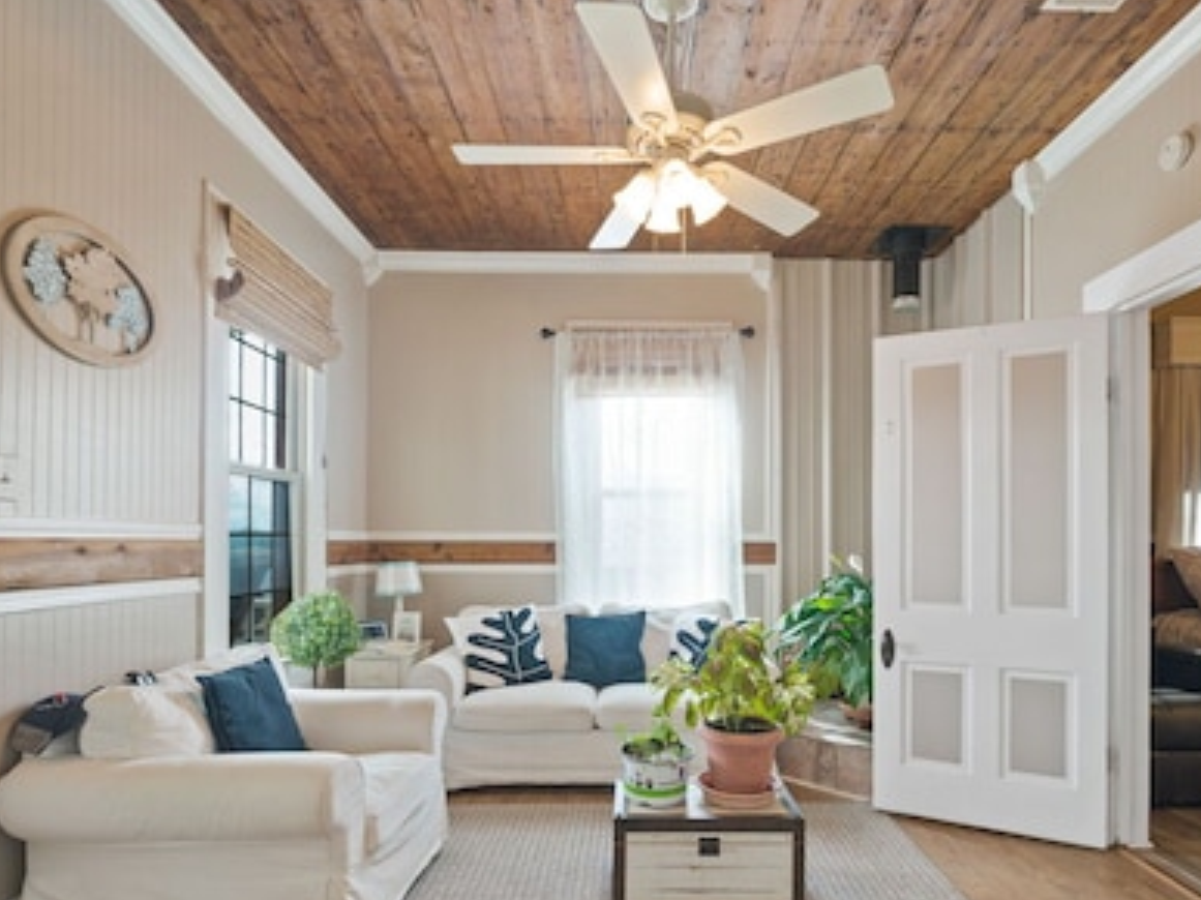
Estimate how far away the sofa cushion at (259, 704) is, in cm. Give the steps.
Edge pixels: (259, 656), (289, 752)
Real span ≈ 31.0 cm
Span in pixels = √((289 - 259)² + (752 - 656)²) = 101 px
Focal length ≈ 820 px
Depth = focal length · real span / span in pixels = 820 · 31.0 / 101 = 251.7 cm
